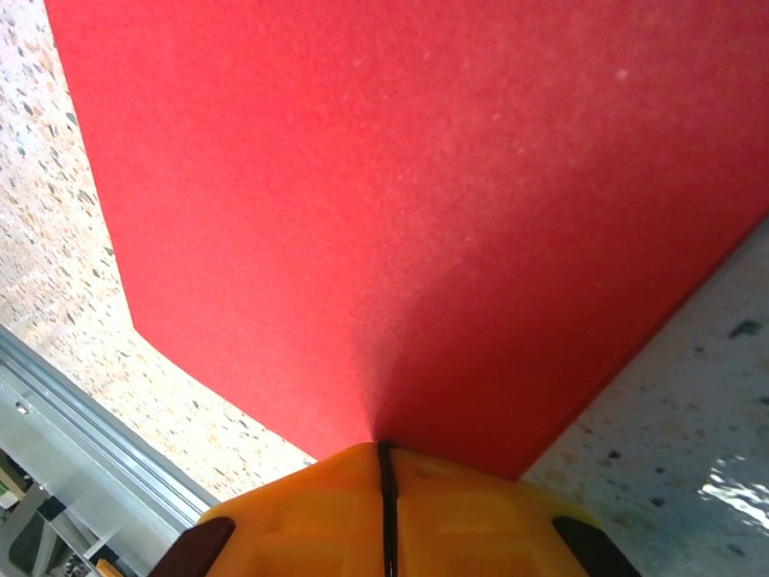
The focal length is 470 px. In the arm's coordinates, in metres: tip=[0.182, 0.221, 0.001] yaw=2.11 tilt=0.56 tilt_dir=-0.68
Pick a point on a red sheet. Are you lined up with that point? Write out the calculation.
Red sheet: at (404, 221)
Going straight down, the gripper lands at: (393, 468)
Gap right in the picture ~ 0.003 m
Gap up in the picture ~ 0.056 m
Picture right, in the arm's axes = (cos(yaw), sin(yaw)) = (cos(2.11), sin(2.11)) = (-0.513, 0.858)
Picture up, in the arm's axes = (-sin(yaw), cos(yaw)) = (-0.858, -0.513)
Move = gap right * picture right + gap up * picture up = 0.003 * (-0.513, 0.858) + 0.056 * (-0.858, -0.513) = (-0.050, -0.026) m
Target = tip + move = (0.182, 0.221) + (-0.050, -0.026) = (0.132, 0.195) m
Length of the move = sqrt((-0.050)**2 + (-0.026)**2) = 0.056 m
Lined up (within 0.02 m)? 0.056 >= 0.02, so no
